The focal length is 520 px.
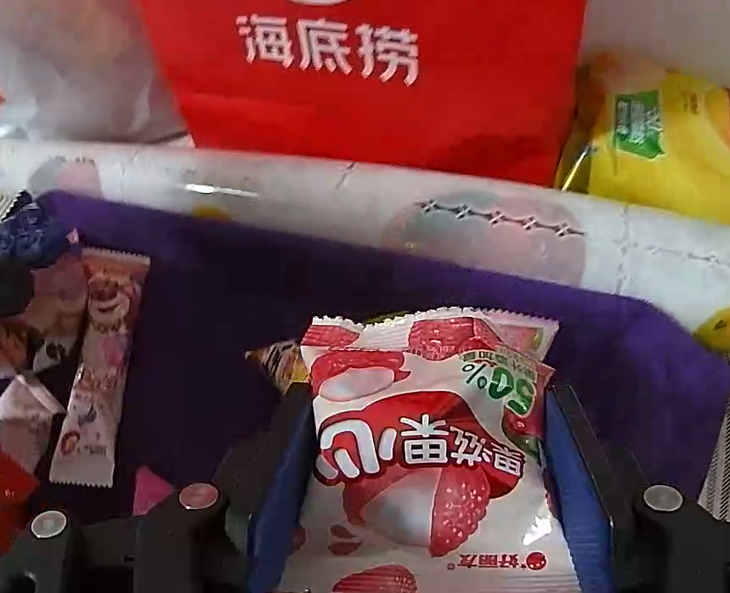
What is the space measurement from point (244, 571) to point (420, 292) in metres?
0.155

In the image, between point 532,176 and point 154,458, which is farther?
point 532,176

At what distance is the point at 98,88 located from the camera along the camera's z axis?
0.940ft

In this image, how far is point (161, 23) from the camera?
240mm

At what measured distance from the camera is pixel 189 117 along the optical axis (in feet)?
0.974

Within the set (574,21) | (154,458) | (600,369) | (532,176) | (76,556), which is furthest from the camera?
(532,176)

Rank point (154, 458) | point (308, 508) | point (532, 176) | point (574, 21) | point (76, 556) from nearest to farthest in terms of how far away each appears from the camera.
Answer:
point (76, 556) → point (308, 508) → point (574, 21) → point (154, 458) → point (532, 176)

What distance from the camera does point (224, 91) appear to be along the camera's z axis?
0.267 m

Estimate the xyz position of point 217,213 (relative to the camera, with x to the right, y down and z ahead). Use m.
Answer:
(-0.070, -0.038, 0.239)

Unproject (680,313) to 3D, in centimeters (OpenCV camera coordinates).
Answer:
(12.7, 0.8, 18.5)

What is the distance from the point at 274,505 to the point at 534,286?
0.147 meters

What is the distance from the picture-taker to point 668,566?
5.8cm

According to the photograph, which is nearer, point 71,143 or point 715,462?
point 715,462

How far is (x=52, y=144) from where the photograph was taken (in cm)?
28.5

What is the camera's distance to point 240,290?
243 mm

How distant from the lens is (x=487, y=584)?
0.087m

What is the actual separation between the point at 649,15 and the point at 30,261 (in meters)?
0.328

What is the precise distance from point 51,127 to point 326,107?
7.80 inches

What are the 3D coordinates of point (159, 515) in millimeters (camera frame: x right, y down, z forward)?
(-34, 35, 75)

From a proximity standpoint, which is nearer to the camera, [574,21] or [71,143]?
[574,21]

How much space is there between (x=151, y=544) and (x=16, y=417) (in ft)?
0.607

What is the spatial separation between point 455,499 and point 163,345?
18.3 cm

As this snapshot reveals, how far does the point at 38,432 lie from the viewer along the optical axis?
0.667 feet
